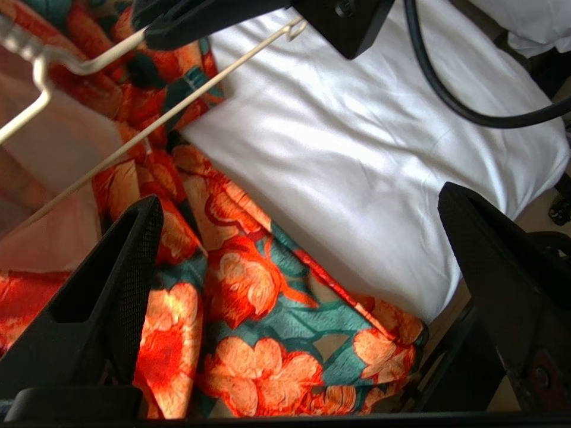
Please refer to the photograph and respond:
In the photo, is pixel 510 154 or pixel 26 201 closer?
pixel 26 201

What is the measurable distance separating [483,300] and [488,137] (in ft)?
1.060

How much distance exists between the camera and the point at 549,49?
2.910 feet

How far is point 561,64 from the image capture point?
945mm

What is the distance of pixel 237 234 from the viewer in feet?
0.933

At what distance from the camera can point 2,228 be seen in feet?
0.637

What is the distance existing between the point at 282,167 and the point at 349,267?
0.097 m

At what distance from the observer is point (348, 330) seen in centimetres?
27.3

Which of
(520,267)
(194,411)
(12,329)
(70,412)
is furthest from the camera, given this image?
(194,411)

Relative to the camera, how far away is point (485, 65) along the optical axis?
0.400 meters

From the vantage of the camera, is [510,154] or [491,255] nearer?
[491,255]

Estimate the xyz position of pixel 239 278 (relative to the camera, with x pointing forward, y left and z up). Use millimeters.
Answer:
(275, 33, -46)

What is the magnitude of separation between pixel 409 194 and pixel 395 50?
140mm

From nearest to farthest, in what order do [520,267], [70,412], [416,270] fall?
[70,412]
[520,267]
[416,270]

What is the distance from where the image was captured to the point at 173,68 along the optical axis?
317mm

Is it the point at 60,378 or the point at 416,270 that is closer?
the point at 60,378

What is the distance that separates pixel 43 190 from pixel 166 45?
133 millimetres

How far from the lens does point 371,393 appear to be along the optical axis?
0.308m

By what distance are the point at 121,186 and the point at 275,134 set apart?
13.6 cm

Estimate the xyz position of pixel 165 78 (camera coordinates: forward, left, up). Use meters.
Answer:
(0.315, 0.099, 0.112)

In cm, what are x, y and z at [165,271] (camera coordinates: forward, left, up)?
(24.7, 7.8, -3.8)

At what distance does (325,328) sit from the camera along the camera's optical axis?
269mm

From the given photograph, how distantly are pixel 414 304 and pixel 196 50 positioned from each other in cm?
28.1
